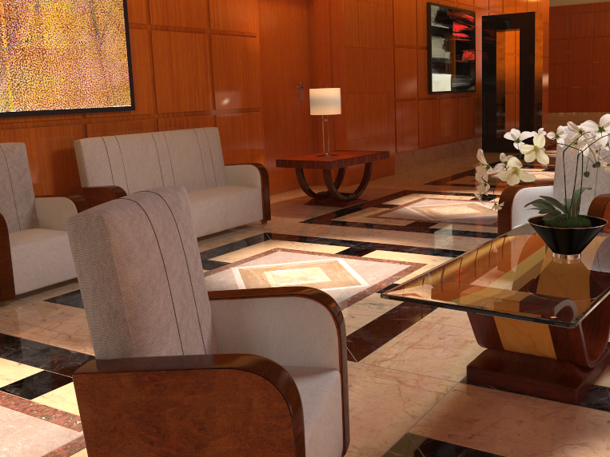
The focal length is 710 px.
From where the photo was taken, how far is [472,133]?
42.9 feet

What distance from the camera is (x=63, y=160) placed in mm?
5798

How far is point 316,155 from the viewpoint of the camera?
790cm

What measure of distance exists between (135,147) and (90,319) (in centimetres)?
428

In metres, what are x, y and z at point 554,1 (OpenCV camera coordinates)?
(8.24, -7.52, 22.74)

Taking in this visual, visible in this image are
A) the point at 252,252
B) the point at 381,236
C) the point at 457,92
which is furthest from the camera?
the point at 457,92

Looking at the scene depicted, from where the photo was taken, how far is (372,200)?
795 centimetres

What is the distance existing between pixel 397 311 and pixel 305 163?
3.58m

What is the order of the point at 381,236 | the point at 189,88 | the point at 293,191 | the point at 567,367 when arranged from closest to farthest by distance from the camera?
the point at 567,367 → the point at 381,236 → the point at 189,88 → the point at 293,191

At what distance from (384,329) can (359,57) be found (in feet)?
20.2

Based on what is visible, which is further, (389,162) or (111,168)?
(389,162)

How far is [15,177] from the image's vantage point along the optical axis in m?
4.94

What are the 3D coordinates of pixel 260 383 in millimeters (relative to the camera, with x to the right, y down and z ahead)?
(-105, 368, 1705)

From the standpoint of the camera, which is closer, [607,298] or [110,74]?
[607,298]

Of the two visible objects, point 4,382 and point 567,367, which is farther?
point 4,382

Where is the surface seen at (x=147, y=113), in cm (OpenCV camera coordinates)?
(-142, -105, 648)

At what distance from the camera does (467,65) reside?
1253cm

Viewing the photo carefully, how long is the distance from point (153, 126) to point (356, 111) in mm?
3430

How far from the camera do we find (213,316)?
93.7 inches

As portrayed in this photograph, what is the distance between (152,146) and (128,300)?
14.5 ft

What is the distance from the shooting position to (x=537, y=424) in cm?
261

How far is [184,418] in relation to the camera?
1.77m

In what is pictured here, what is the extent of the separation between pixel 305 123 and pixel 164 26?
298 cm
